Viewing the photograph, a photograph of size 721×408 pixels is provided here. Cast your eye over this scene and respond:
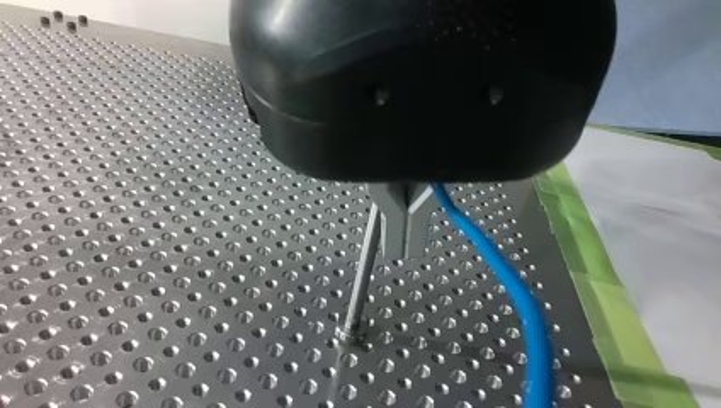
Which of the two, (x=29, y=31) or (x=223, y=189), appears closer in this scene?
(x=223, y=189)

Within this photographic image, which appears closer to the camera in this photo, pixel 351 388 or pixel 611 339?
pixel 351 388

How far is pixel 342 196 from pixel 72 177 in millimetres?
194

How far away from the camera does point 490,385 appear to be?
0.285m

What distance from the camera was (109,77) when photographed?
1.690 ft

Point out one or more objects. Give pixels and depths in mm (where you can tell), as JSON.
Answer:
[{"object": "blue cable", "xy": [512, 294]}, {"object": "post", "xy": [366, 274], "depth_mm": 265}]

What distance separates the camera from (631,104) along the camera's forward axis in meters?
0.736

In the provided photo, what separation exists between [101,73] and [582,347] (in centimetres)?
49.6

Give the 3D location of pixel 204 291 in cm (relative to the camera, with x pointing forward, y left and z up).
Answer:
(29.9, 9.3, -4.1)

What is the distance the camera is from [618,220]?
1.559 feet

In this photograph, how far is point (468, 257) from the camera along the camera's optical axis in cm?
37.5

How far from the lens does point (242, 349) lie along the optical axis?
0.888 ft

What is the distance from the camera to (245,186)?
39.9 centimetres

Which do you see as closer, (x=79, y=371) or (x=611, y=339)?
(x=79, y=371)

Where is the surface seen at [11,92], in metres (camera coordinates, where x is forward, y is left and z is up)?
(0.450, 0.309, 0.111)

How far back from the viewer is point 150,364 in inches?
10.00

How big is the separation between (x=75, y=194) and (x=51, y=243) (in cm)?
5.8
